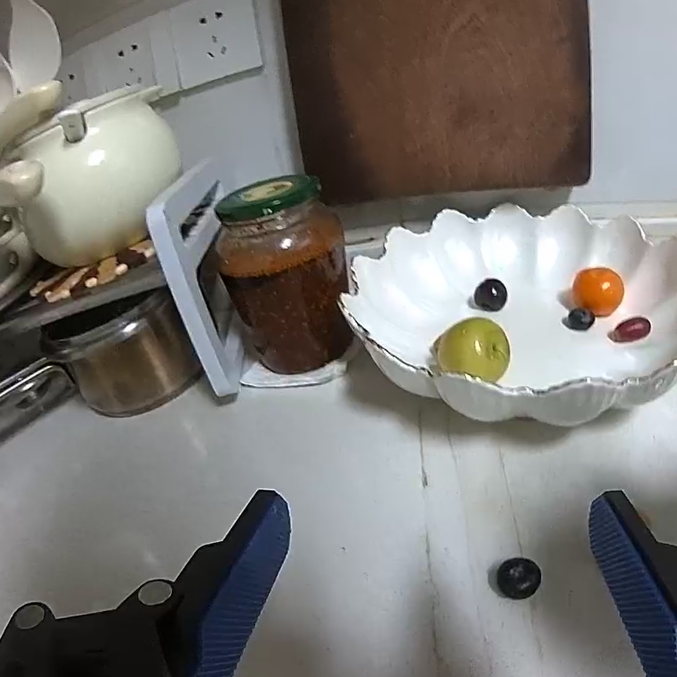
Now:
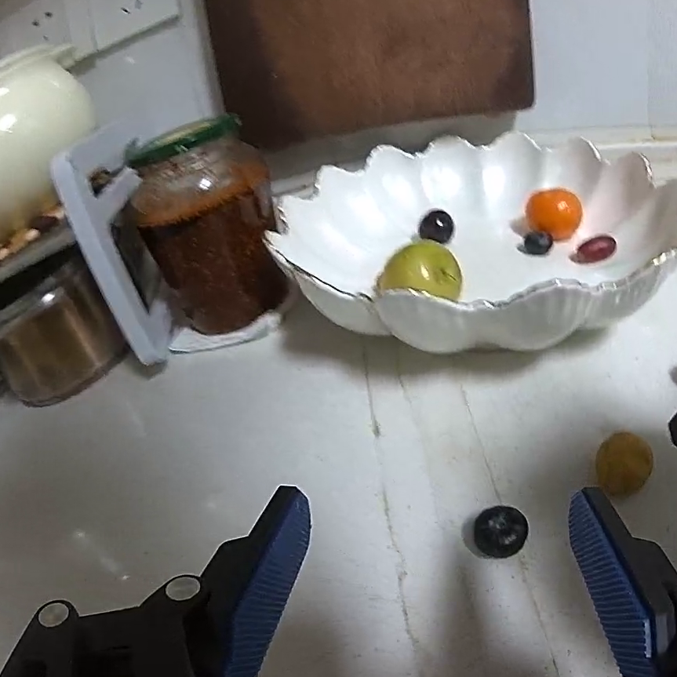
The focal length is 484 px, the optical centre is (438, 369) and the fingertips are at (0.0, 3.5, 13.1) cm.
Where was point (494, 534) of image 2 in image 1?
[513, 580]
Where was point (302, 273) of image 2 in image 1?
[371, 341]
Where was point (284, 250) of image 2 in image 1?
[355, 313]
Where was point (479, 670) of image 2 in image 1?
out of view
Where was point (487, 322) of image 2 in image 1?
[527, 404]
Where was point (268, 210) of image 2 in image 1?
[341, 268]
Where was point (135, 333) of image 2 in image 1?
[212, 366]
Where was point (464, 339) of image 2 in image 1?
[506, 413]
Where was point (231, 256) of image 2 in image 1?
[305, 310]
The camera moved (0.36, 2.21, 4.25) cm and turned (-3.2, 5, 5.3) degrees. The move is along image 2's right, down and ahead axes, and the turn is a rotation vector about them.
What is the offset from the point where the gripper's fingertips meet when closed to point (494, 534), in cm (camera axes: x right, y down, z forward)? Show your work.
Match in image 1: (513, 580)
Lens distortion: too large to triangulate
Depth ~ 18.0 cm
Right of the camera ~ 2.2 cm
Down from the camera ~ 6.4 cm
From the fingertips = (right, down, depth) - fingertips = (2.2, 6.4, 18.0) - (0.0, 3.5, 13.1) = (2.2, 2.9, 4.9) cm
Between the fingers? no
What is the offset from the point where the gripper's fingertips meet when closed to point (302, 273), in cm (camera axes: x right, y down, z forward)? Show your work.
Match in image 1: (371, 341)
Lens distortion: too large to triangulate
Depth ~ 22.8 cm
Right of the camera ~ -6.7 cm
Down from the camera ~ -4.7 cm
From the fingertips = (right, down, depth) - fingertips = (-6.7, -4.7, 22.8) - (0.0, 3.5, 13.1) = (-6.7, -8.2, 9.7) cm
Between the fingers? no
